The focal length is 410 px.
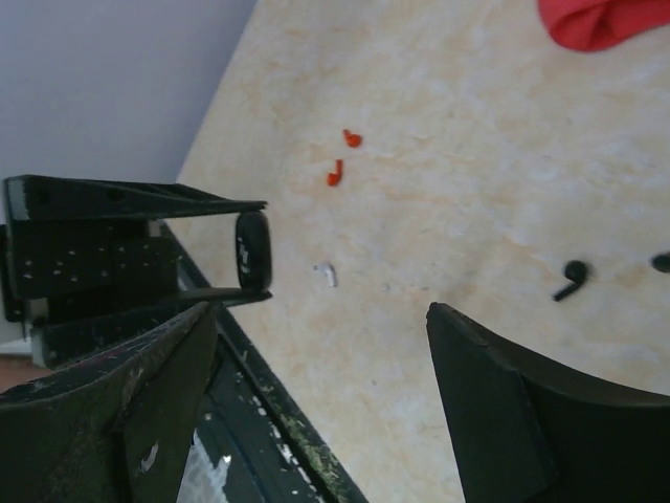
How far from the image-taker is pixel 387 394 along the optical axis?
1.228ft

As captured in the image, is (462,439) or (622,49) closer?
(462,439)

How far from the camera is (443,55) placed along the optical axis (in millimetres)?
407

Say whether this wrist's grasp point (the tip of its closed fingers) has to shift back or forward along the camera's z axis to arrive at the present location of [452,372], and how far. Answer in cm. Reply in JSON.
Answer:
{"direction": "back", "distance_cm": 2.9}

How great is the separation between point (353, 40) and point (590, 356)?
431 mm

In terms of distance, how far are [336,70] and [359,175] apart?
0.158 meters

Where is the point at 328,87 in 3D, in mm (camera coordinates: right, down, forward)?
(-8, -211, 517)

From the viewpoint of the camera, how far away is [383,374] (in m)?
0.381

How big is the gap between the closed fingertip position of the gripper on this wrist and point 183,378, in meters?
0.054

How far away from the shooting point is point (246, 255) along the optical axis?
0.228m

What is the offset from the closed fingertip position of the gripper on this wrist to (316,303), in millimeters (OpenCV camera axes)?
(-16, 33, 306)

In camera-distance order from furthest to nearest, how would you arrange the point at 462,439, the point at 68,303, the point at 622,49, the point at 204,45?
the point at 204,45
the point at 622,49
the point at 68,303
the point at 462,439

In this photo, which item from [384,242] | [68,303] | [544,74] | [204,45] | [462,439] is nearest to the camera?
[462,439]

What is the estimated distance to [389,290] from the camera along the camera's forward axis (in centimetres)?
39.5

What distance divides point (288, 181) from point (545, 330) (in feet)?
1.153

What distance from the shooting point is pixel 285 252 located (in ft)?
1.667

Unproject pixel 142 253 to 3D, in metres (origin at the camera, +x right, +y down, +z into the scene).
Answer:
(-0.121, -0.001, 0.258)

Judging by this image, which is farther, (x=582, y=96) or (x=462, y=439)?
(x=582, y=96)

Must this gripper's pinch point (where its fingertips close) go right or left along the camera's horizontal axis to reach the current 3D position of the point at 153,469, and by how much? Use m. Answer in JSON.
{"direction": "left", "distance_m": 0.039}

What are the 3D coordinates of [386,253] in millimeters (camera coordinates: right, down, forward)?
(51, -2, 406)

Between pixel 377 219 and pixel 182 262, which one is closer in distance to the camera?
pixel 377 219

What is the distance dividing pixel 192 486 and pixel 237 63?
64.8 centimetres

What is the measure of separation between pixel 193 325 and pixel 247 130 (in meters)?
0.550

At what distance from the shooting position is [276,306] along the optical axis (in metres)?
0.499

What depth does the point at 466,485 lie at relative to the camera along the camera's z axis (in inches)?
4.34

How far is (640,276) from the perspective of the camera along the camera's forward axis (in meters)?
0.266

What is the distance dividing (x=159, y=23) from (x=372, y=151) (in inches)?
18.97
